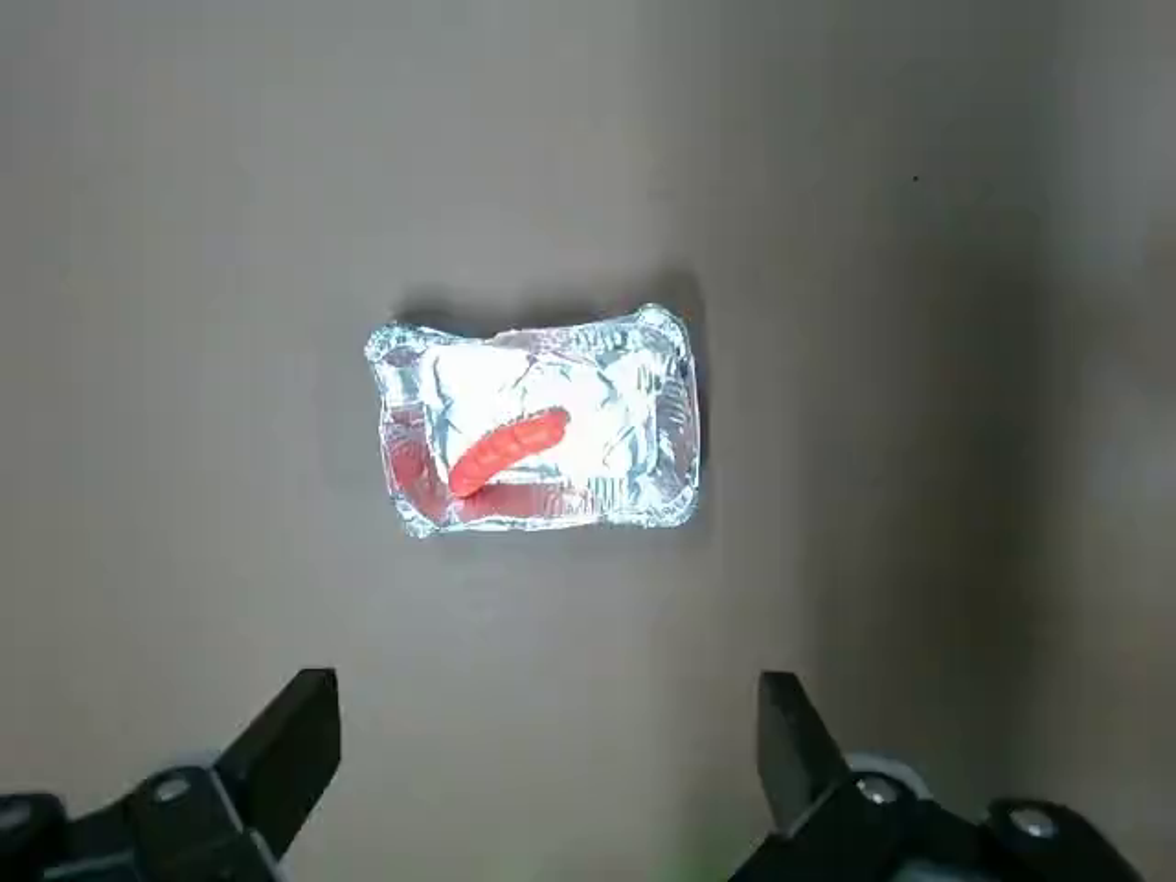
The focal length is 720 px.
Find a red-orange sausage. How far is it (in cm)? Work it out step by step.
Position in the image: (497, 451)
Edge pixels: (449, 482), (566, 412)
Size in pixels = √((566 - 449)² + (482 - 412)²) = 136 px
Actual size ≈ 10.3 cm
Distance = focal length · actual size / size in pixels = 720 · 10.3 / 136 = 54.5 cm
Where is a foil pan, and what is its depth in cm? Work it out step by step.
Position in the image: (614, 377)
Edge pixels: (380, 434), (698, 413)
Size in pixels = √((698 - 380)² + (434 - 413)²) = 319 px
Actual size ≈ 22.9 cm
Distance = focal length · actual size / size in pixels = 720 · 22.9 / 319 = 51.7 cm
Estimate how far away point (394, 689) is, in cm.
59.5
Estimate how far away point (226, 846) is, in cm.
7.8
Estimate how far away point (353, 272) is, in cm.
52.1
